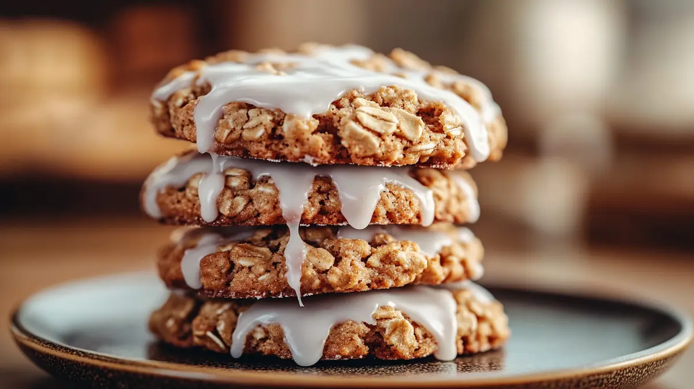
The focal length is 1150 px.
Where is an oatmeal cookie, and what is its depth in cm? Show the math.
Location: (340, 338)
Edge pixels: (149, 327), (507, 330)
Apparent size = sqrt((507 - 149)^2 + (330 - 327)^2) = 358 px
Real size ≈ 7.9 cm
Depth = focal length * real size / apparent size = 1150 * 7.9 / 358 = 25.4 cm
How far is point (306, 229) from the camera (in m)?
0.247
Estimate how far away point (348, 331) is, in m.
0.244
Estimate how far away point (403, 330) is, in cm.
24.6
